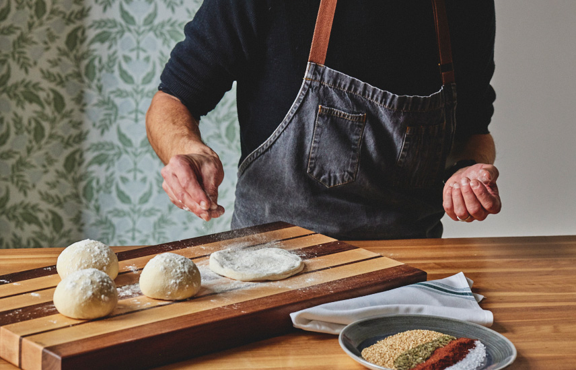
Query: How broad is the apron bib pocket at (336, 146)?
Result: 0.10 metres.
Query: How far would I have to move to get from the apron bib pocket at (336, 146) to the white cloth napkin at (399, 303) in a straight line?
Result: 0.49 metres.
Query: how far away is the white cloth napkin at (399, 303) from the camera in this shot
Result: 1.33 metres.
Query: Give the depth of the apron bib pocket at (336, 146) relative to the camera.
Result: 1.73 metres.
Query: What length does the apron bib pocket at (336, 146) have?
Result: 0.15 metres.
